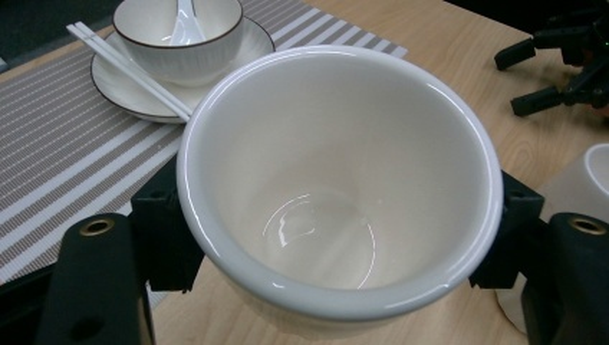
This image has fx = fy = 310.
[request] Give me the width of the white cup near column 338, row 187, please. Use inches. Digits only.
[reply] 3.0
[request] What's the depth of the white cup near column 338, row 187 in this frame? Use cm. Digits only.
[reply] 12.9
